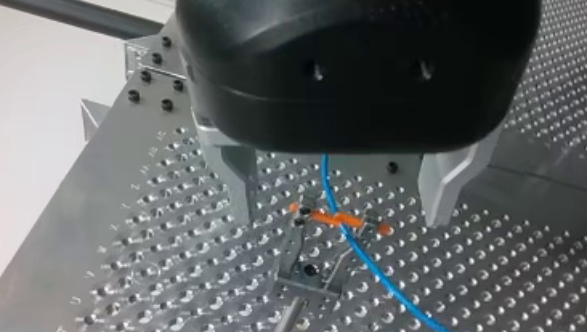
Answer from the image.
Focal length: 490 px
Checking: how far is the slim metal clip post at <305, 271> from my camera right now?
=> ~8.3 inches
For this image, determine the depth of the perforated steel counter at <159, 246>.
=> ~13.6 inches
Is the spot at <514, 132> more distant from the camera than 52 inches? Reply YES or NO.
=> NO
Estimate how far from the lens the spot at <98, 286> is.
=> ~12.4 inches
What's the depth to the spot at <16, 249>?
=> ~13.4 inches
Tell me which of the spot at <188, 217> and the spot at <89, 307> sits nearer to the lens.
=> The spot at <89, 307>
